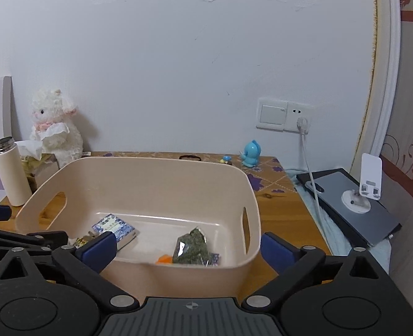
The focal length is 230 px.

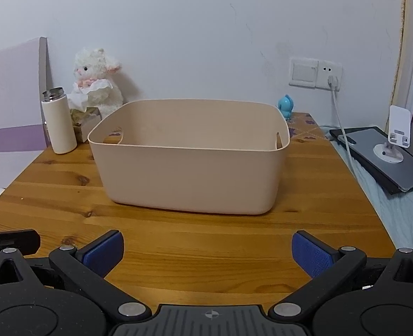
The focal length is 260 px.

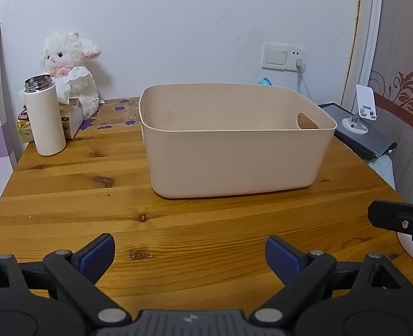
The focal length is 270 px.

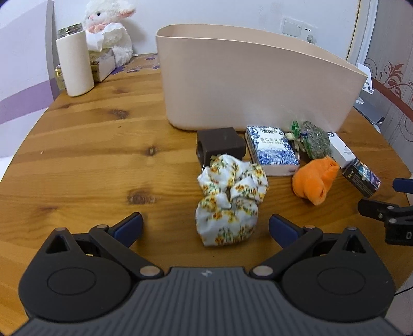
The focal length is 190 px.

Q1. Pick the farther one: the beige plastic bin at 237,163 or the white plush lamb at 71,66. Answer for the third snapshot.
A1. The white plush lamb.

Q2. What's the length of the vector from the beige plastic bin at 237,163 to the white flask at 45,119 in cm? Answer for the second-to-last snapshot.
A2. 35.9 centimetres.

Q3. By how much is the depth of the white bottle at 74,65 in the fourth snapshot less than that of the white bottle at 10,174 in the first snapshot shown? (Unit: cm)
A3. 9.5 centimetres.

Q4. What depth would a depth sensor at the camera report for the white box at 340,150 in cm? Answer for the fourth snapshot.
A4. 21.8 centimetres.

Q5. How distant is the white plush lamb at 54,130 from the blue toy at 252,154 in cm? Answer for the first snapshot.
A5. 52.4 centimetres.

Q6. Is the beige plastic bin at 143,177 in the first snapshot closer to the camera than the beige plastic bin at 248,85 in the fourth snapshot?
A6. No.

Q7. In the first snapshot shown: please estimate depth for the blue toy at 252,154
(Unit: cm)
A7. 60.6 centimetres.

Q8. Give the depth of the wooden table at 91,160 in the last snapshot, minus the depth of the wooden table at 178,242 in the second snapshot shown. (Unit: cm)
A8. -15.7 centimetres.

